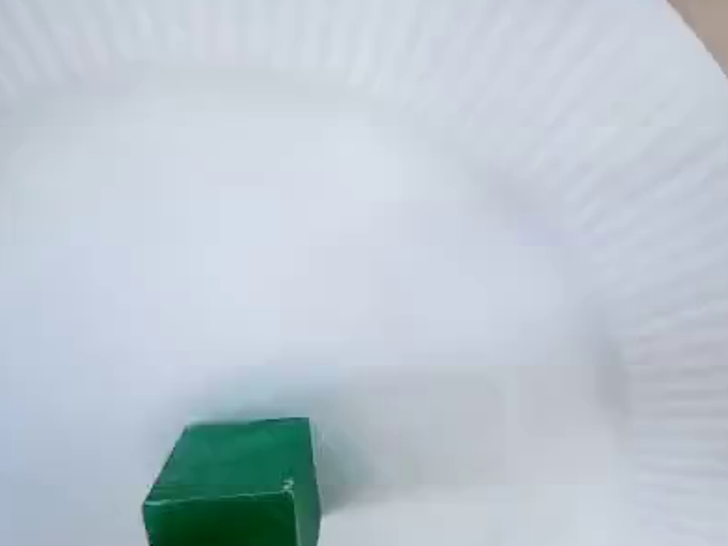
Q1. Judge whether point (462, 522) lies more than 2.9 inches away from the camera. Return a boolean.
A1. true

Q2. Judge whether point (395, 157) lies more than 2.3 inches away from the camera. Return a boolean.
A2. true

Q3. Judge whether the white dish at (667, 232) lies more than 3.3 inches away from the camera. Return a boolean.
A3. true

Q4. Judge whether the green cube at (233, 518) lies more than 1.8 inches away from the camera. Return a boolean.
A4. true

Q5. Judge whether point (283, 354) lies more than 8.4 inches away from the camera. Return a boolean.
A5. false

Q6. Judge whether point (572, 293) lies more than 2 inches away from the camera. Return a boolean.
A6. true

